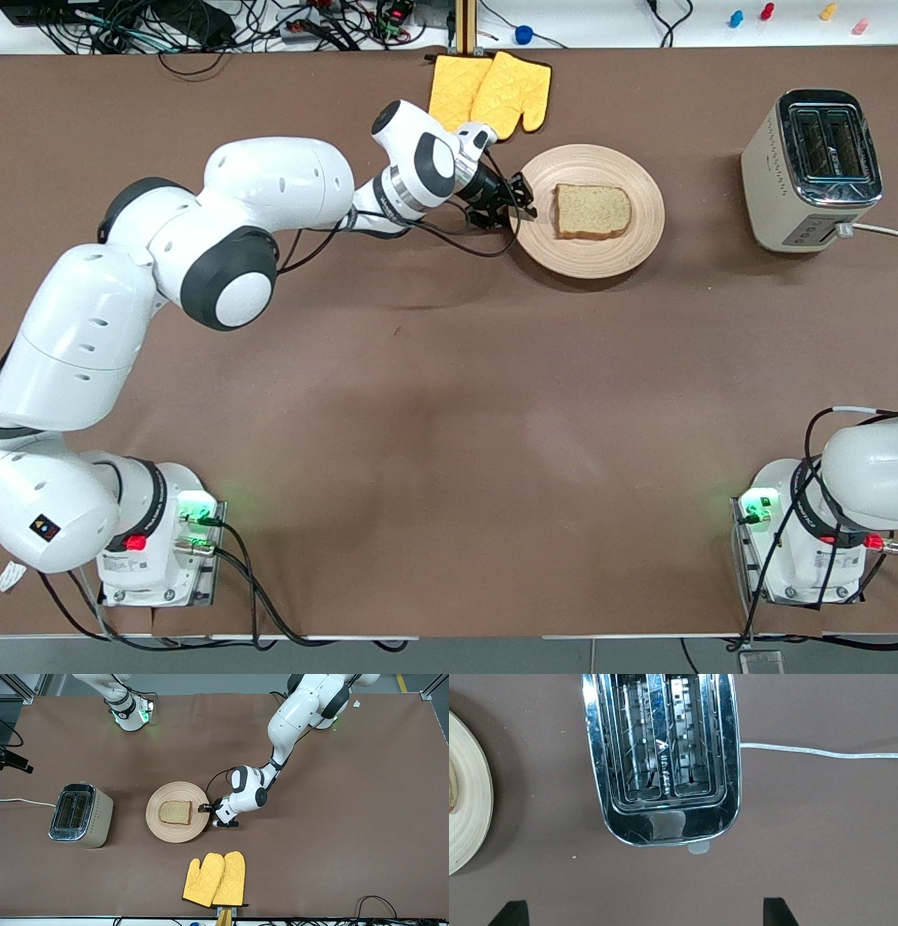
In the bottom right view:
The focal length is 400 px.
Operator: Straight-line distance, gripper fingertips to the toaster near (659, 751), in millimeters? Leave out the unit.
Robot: 253
